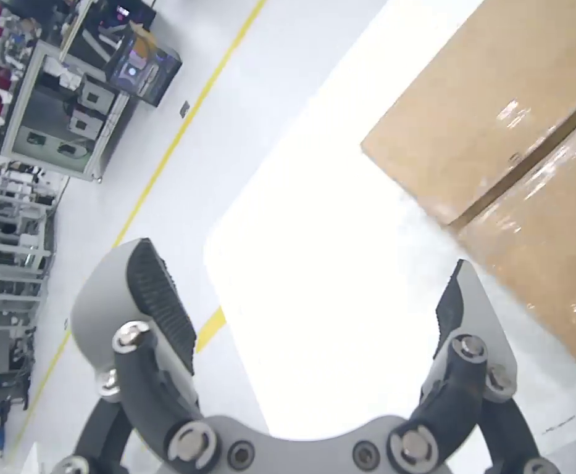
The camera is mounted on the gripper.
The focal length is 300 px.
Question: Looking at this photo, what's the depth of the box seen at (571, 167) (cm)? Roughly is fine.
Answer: Depth: 16 centimetres.

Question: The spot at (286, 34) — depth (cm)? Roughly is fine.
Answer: 162 centimetres.

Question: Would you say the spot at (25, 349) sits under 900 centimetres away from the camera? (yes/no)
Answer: yes

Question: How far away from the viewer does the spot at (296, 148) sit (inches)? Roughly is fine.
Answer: 20 inches or so.

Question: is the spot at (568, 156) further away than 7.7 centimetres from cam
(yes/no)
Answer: yes

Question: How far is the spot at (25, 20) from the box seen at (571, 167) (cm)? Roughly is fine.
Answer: Around 359 centimetres.

